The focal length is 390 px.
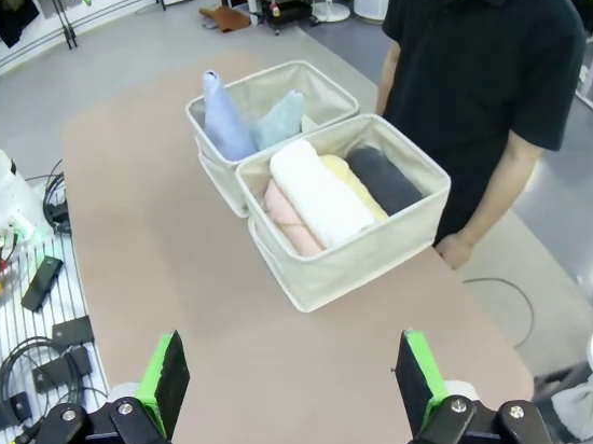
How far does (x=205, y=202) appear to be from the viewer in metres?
0.757

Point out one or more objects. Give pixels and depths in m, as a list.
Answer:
- white roll (318, 192): 0.578 m

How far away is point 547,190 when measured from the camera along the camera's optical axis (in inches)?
73.74

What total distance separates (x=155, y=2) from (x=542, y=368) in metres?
4.530

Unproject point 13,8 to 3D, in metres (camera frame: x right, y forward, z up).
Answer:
(-2.793, 2.741, 2.178)

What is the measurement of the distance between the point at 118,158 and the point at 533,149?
0.881m

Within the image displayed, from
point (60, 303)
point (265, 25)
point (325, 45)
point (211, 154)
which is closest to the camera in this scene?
point (211, 154)

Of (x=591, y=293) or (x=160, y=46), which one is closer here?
(x=591, y=293)

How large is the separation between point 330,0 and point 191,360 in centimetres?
318.2

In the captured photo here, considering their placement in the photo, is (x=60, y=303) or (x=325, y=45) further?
(x=325, y=45)

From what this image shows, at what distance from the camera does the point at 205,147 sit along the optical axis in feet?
2.319

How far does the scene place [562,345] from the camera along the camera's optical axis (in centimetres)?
138.1

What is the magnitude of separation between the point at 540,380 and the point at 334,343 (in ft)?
4.073

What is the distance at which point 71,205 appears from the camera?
0.781 m

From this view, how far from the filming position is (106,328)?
0.605 m

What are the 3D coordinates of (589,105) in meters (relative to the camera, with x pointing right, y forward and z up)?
(2.244, 2.309, 0.911)

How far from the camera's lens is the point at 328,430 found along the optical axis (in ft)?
1.626

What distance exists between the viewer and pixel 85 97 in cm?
260.3
